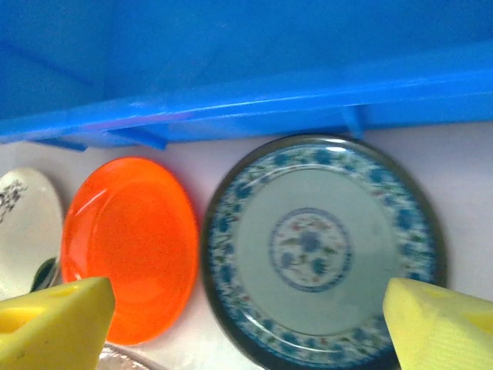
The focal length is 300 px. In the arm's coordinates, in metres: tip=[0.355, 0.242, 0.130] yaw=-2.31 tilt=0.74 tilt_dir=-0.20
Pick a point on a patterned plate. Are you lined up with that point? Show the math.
Patterned plate: at (320, 250)
Where the gripper would land if lowered straight down: (320, 262)
Offset right in the picture ≈ 0.000 m
Offset up in the picture ≈ 0.008 m
Picture right, in the arm's axes = (cos(yaw), sin(yaw)) = (cos(-2.31), sin(-2.31)) = (-0.674, -0.739)
Picture up, in the arm's axes = (-sin(yaw), cos(yaw)) = (0.739, -0.674)
Move = offset right × picture right + offset up × picture up = 0.000 × (-0.674, -0.739) + 0.008 × (0.739, -0.674) = (0.006, -0.005) m
New position = tip + move = (0.355, 0.242) + (0.006, -0.005) = (0.361, 0.237) m
Distance to move = √(0.006² + (-0.005)²) = 0.008 m
Lined up (within 0.02 m)? 0.008 < 0.02, so yes
